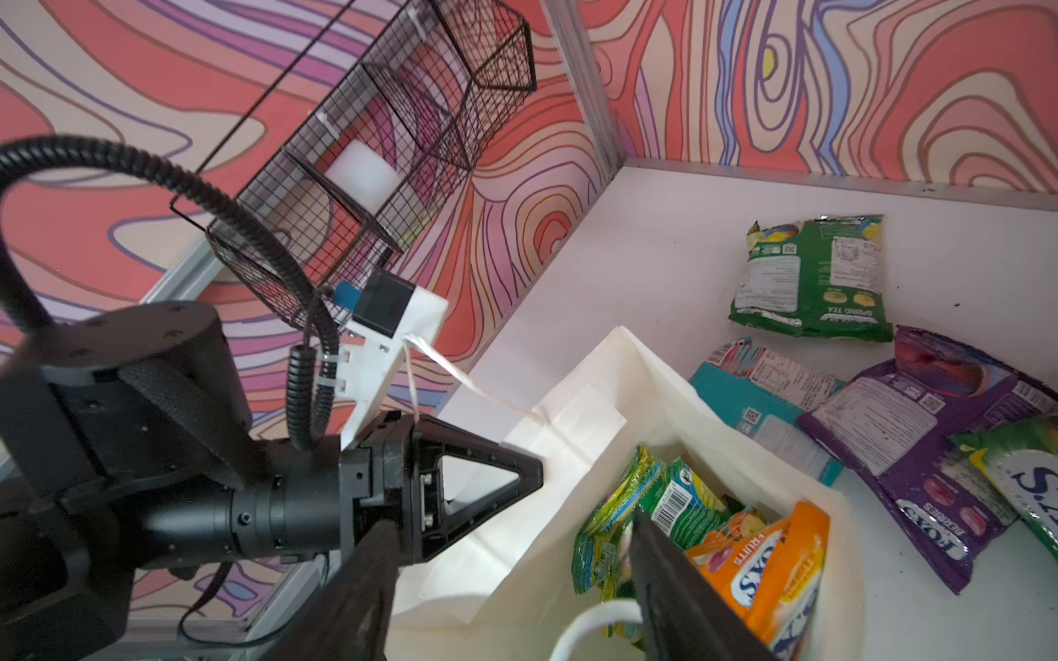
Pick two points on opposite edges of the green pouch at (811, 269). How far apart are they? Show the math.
True size ≈ 13.3 cm
Opposite edges: (811, 220), (811, 336)
Size in pixels = 336 - 220 = 116 px
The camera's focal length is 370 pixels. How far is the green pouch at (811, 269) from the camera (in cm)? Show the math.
Depth = focal length * true size / size in pixels = 370 * 13.3 / 116 = 42.4 cm
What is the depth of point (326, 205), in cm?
46.4
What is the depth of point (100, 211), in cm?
36.0
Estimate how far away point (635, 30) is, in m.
0.534
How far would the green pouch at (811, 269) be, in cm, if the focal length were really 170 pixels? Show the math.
Depth = focal length * true size / size in pixels = 170 * 13.3 / 116 = 19.5 cm
